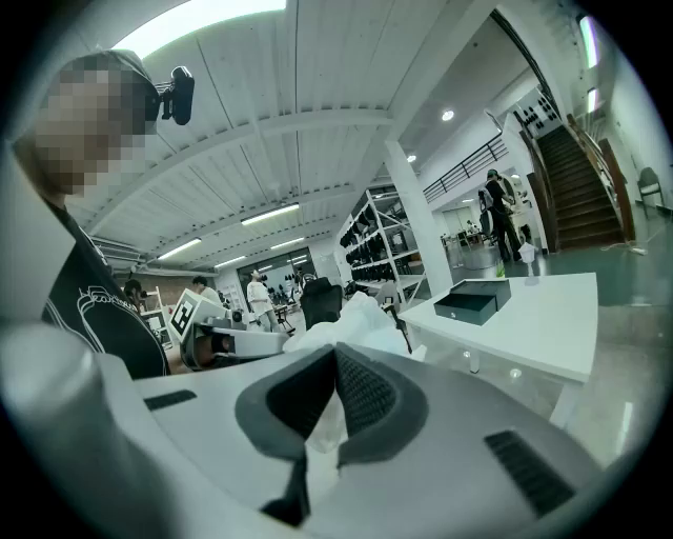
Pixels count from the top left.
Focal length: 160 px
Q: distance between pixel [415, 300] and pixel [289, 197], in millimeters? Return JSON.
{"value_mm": 3146}

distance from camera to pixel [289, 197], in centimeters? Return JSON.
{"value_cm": 309.6}

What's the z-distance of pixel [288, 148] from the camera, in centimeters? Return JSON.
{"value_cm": 183.3}

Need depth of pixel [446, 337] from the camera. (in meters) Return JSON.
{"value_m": 0.483}

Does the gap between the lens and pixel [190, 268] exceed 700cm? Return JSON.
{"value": false}

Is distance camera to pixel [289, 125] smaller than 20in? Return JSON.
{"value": false}

